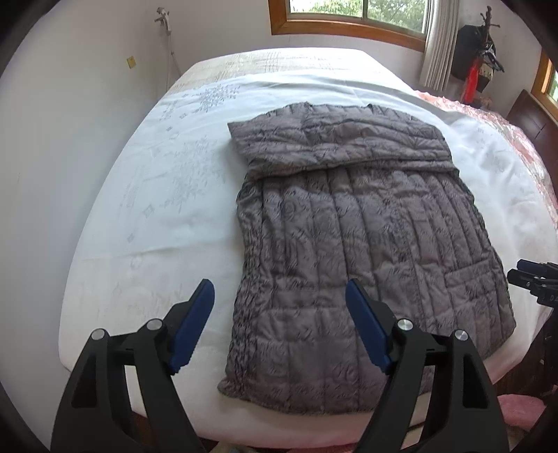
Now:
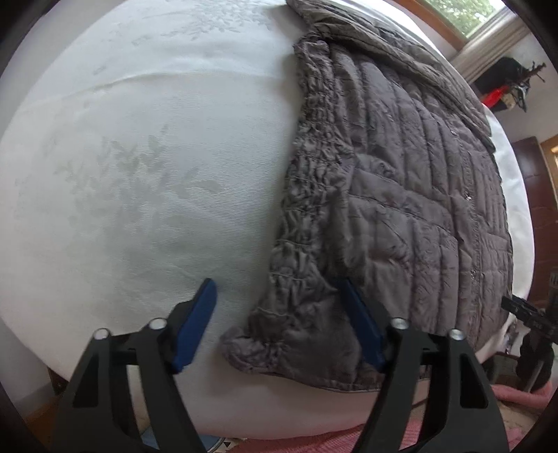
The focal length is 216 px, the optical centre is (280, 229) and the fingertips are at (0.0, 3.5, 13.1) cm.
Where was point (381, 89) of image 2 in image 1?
[297, 214]
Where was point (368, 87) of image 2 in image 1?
[286, 220]
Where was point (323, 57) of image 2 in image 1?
[254, 206]
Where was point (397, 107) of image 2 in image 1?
[312, 223]
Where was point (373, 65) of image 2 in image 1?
[295, 186]
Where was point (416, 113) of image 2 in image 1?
[332, 217]
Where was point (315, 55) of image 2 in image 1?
[248, 208]
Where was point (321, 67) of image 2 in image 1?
[252, 220]
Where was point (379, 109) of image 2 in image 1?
[293, 237]
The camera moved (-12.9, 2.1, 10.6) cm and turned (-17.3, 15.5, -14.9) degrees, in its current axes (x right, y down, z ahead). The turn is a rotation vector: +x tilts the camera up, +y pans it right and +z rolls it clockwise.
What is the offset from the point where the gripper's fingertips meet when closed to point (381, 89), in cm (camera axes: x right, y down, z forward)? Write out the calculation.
Match in image 1: (297, 214)
Lens distortion: too large to triangulate
Depth: about 14.7 cm
Right of the camera: about 9.0 cm
Down from the camera: about -12.6 cm
Offset = (right, down, depth) - fingertips = (9.0, -12.6, 14.7) - (0.0, 3.5, 13.1) = (9.0, -16.1, 1.6) cm
Between the fingers? no
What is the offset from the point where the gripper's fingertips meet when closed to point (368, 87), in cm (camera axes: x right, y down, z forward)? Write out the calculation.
Match in image 1: (286, 220)
Lens distortion: too large to triangulate
Depth: about 14.2 cm
Right of the camera: about 7.4 cm
Down from the camera: about -12.0 cm
Offset = (right, down, depth) - fingertips = (7.4, -12.0, 14.2) - (0.0, 3.5, 13.1) = (7.4, -15.5, 1.1) cm
Between the fingers? no
